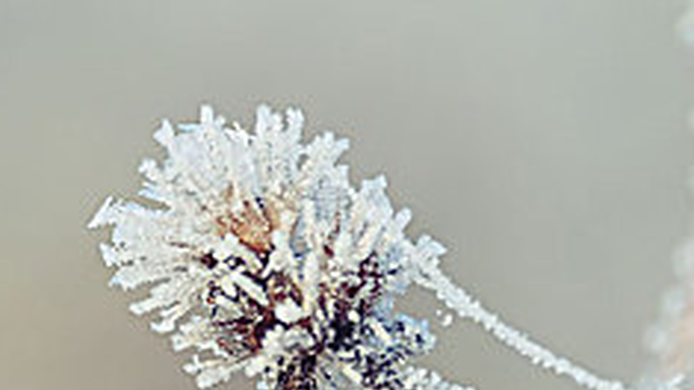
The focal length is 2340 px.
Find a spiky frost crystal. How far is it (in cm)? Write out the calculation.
Pixel: (270, 264)
Edges: (157, 140), (391, 379)
Apparent span = sqrt((391 - 157)^2 + (379 - 140)^2) = 334 px
Physical span ≈ 1.8 cm
Depth = focal length * physical span / apparent span = 2340 * 1.8 / 334 = 12.6 cm
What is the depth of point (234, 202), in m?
0.125
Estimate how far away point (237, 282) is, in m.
0.125
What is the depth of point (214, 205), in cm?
12.5
